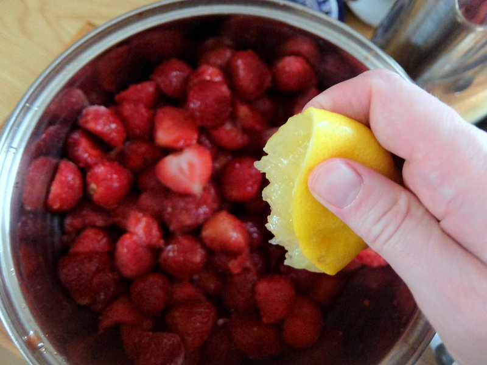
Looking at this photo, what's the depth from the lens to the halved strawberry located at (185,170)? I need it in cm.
Depth: 35.5 centimetres.
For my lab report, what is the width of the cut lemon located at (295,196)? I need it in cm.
My estimate is 6.1 centimetres.
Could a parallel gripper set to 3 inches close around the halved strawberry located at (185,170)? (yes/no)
yes
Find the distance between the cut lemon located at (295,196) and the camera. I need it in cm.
Estimated at 24.4 centimetres.
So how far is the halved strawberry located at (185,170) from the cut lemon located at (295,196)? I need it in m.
Just about 0.122 metres.
